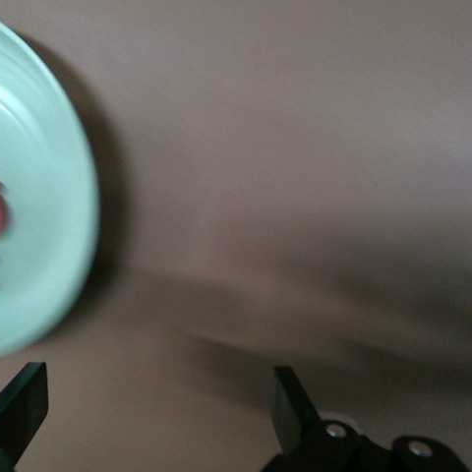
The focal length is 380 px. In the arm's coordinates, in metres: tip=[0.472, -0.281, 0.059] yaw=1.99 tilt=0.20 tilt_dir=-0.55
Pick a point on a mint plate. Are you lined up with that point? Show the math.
Mint plate: at (52, 129)
Going straight down, the gripper lands at: (184, 322)
Error right in the image ≈ -0.069 m
Error up in the image ≈ 0.113 m
Image right, in the arm's axes = (cos(yaw), sin(yaw)) = (cos(1.99), sin(1.99)) = (-0.407, 0.913)
Image up, in the arm's axes = (-sin(yaw), cos(yaw)) = (-0.913, -0.407)
Move = error right * image right + error up * image up = -0.069 * (-0.407, 0.913) + 0.113 * (-0.913, -0.407) = (-0.075, -0.109) m
Goal = tip + move = (0.472, -0.281) + (-0.075, -0.109) = (0.397, -0.390) m
Length of the move = sqrt((-0.075)^2 + (-0.109)^2) = 0.132 m
Lined up (within 0.02 m)? 0.132 >= 0.02, so no
